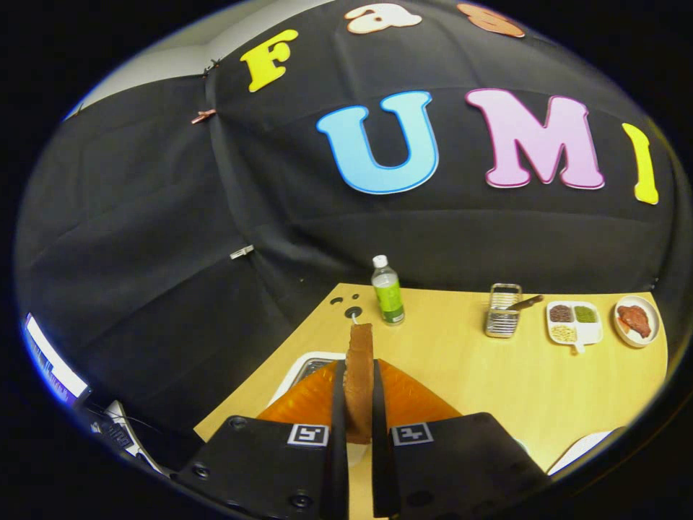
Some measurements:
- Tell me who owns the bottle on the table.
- Can't tell from the photo
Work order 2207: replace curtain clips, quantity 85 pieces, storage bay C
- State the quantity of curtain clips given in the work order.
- The work order calls for 85 pieces.
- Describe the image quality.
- Fisheye distortion, dark corners, fairly clear
- From where the camera is, is the spot at (470, 373) the more distant one compared to the spot at (377, 279)?
- No.
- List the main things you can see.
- Gripper, table, bottle, wire basket, divided dish, bowl, wall letters, black curtain
- Given the spot at (415, 158) and the spot at (382, 318), return the one closer to the camera. Tell me briefly.
- Closer: the spot at (415, 158)
- I'd like to know which is nearer the camera: the spot at (445, 396) or the spot at (436, 168). Tell me briefly.
- I'd say the spot at (445, 396).
- From where this photo was taken, how far away is the counter at pixel (506, 375)? Tell me briefly.
- About 32.5 cm.
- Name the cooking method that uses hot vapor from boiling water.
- Steaming
